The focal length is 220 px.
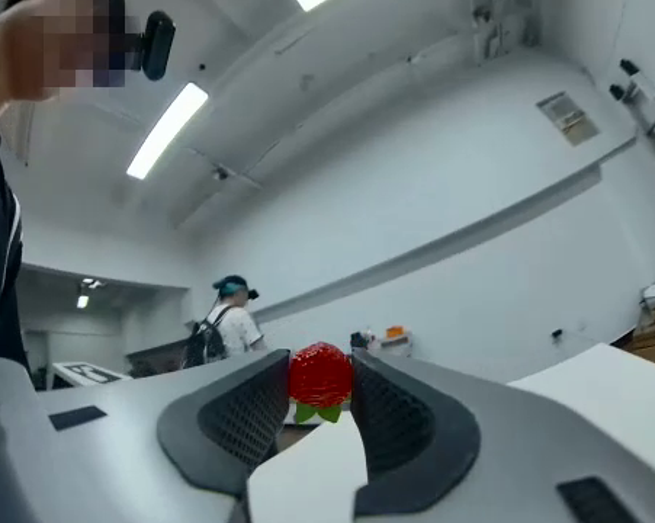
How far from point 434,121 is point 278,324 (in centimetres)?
274.1

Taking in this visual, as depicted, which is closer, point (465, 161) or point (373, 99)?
point (465, 161)

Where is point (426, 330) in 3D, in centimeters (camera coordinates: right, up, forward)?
(83.3, -59.3, 176.4)

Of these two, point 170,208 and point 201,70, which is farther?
point 170,208

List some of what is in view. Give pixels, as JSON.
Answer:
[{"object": "strawberry", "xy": [321, 378]}]

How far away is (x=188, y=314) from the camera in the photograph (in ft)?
9.46

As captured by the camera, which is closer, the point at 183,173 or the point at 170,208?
the point at 183,173

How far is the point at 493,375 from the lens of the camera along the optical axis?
1.45 metres

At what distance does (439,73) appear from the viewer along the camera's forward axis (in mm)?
1780

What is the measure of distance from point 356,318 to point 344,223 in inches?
36.65

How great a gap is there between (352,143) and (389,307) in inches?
68.80

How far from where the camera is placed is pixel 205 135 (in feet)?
6.70

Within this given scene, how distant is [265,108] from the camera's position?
1975 millimetres

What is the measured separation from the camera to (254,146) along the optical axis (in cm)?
238.5

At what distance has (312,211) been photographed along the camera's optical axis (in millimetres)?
2324

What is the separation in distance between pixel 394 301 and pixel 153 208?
11.440 feet

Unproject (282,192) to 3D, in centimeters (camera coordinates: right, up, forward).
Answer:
(-55.2, 84.2, 257.1)

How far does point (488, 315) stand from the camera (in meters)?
1.54
